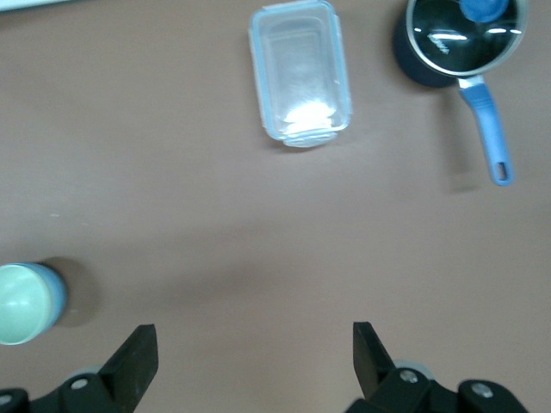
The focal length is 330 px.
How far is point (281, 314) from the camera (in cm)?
62.1
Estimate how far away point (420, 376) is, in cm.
10.2
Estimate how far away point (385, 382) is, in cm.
10.3
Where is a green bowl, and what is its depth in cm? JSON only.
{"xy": [19, 303], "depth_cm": 61.3}
